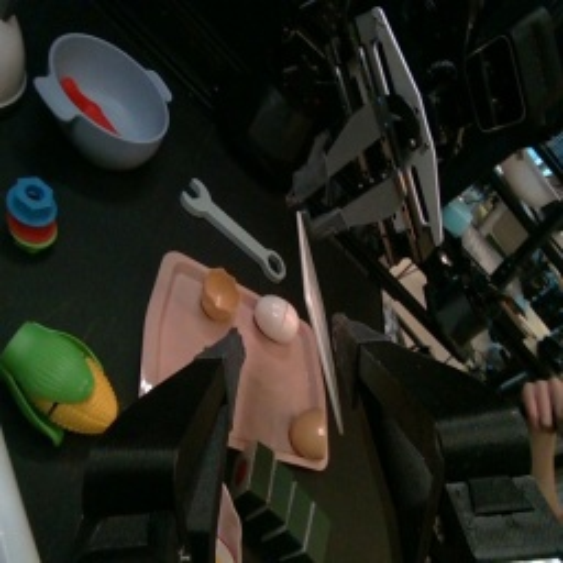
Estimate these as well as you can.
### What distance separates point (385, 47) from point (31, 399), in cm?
30.5 cm

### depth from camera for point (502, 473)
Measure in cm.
7.2 cm

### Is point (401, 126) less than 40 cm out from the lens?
yes

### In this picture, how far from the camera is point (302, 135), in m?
0.601 m

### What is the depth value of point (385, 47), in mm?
224 mm

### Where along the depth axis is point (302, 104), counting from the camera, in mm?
580 mm

